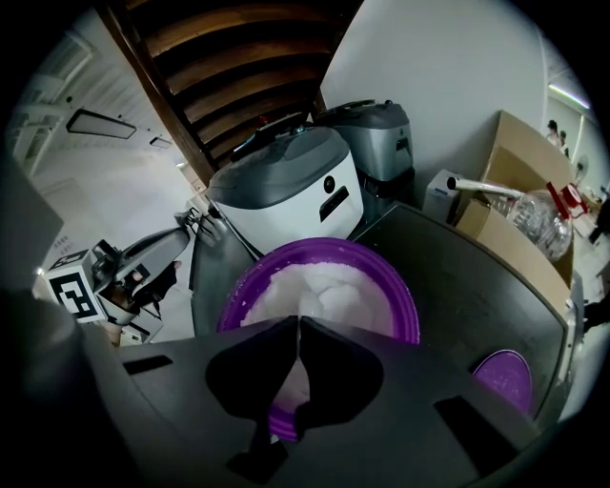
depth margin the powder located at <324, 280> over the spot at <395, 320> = 2.4 inches.
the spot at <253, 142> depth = 14.8 inches.
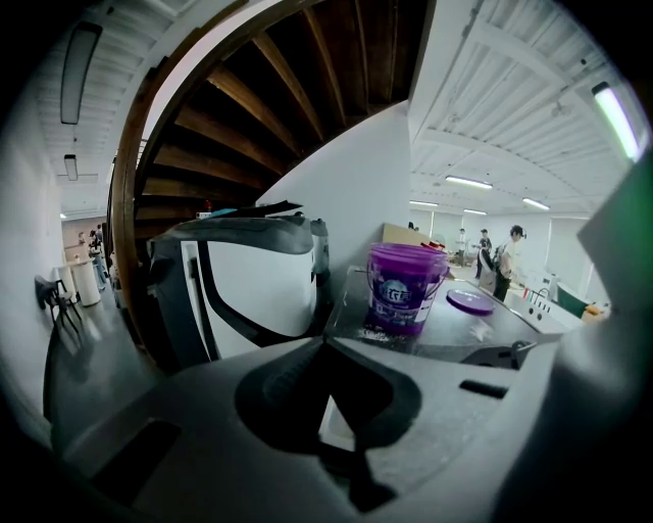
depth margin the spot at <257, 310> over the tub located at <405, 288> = 6.6 inches.
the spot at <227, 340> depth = 16.5 inches.
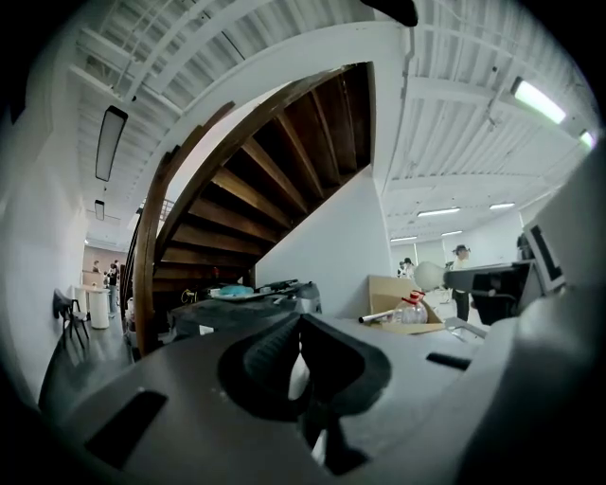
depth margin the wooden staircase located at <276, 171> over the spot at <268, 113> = 17.2 inches.
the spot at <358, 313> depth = 57.5 inches.
